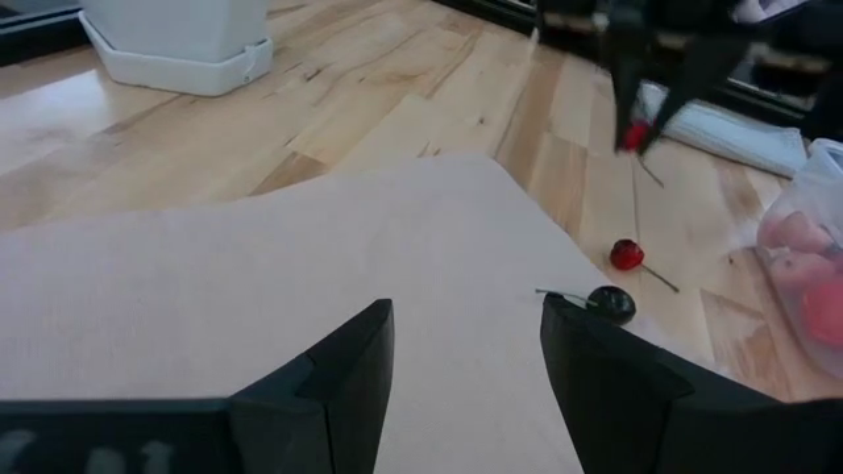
Align with the dark cherry @ (609, 303): left or right?
A) right
B) left
Answer: A
What is the depth value of the dark cherry @ (609, 303)?
A) 23.7cm
B) 15.9cm
Answer: A
